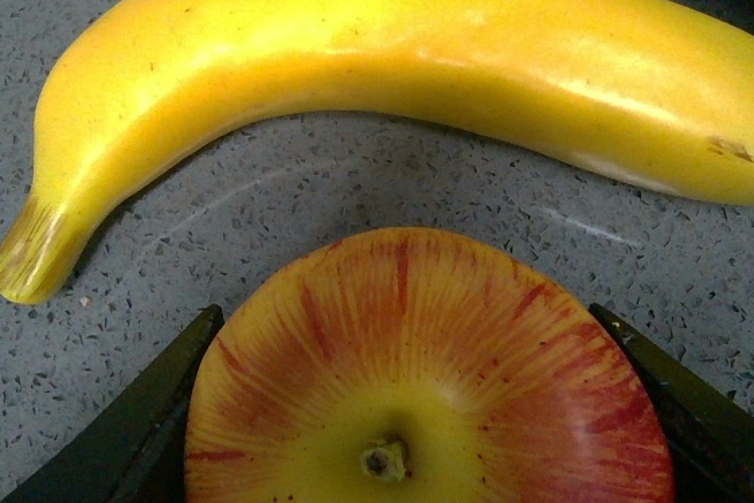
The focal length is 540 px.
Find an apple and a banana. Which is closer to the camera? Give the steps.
Apple: at (407, 373), depth: about 6.6 cm
Banana: at (593, 73), depth: about 10.9 cm
Comparison: 6.6 < 10.9
Closer: apple
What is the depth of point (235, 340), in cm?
7.1
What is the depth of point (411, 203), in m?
0.138
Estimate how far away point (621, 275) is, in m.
0.127
